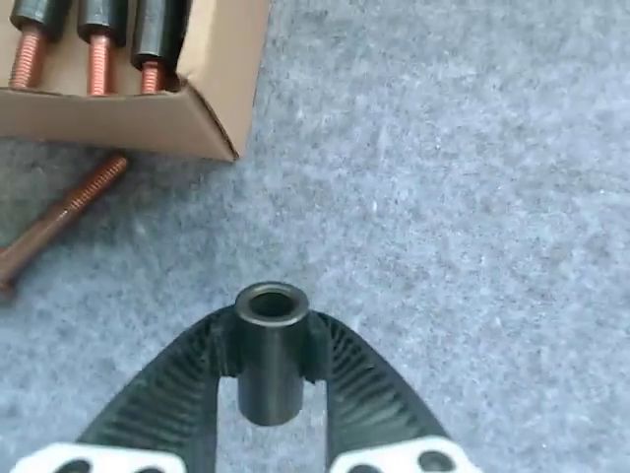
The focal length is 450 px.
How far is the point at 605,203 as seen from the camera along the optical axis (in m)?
0.167

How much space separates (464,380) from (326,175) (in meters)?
0.089

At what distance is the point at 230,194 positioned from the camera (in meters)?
0.171

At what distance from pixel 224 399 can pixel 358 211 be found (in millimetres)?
84

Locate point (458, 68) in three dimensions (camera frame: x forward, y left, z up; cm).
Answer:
(17.6, -5.9, 6.3)

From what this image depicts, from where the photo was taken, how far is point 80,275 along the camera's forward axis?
168 millimetres

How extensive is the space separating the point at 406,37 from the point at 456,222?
7.6cm

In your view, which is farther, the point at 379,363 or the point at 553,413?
the point at 553,413

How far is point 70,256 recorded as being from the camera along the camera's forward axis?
16.9cm

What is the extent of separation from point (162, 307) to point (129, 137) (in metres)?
0.062

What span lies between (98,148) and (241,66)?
6.8 centimetres

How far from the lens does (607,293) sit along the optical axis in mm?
161

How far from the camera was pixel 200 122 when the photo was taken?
0.133 meters

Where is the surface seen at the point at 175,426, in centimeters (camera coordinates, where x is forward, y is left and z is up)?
(8.3, 2.4, -3.6)

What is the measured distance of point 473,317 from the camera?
16.1cm

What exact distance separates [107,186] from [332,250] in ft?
0.291

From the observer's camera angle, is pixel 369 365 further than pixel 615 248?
No

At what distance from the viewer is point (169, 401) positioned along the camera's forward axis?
8.8cm

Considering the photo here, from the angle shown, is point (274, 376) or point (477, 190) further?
point (477, 190)

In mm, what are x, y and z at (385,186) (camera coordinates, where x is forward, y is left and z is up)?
(170, -30, 16)

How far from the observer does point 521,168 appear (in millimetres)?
169
